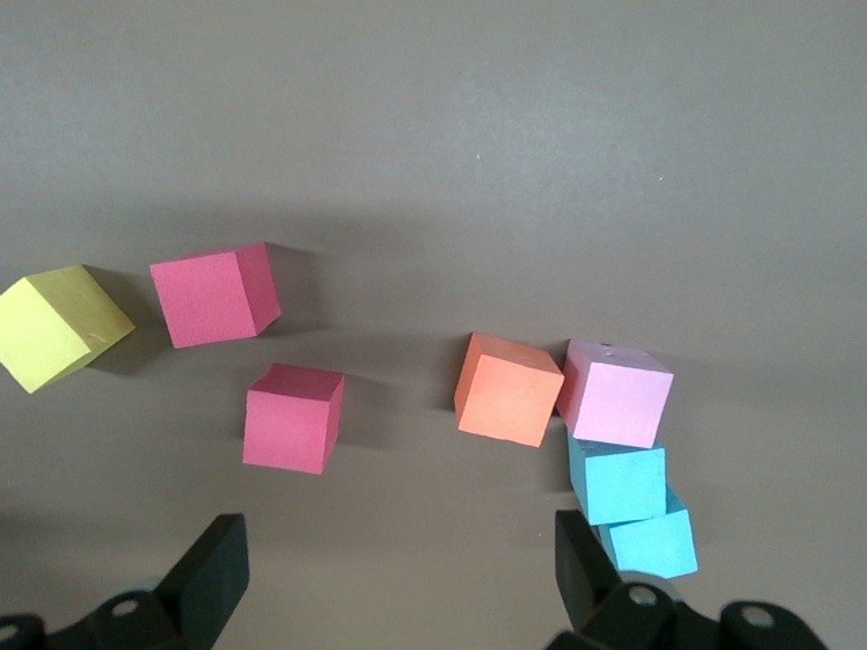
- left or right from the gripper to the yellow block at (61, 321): left
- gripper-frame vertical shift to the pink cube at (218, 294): 59mm up
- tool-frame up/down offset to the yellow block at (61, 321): 41mm up
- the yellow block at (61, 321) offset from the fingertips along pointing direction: 203mm
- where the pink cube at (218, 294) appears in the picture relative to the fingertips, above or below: above
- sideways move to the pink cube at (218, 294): 134mm left
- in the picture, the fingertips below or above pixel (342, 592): above
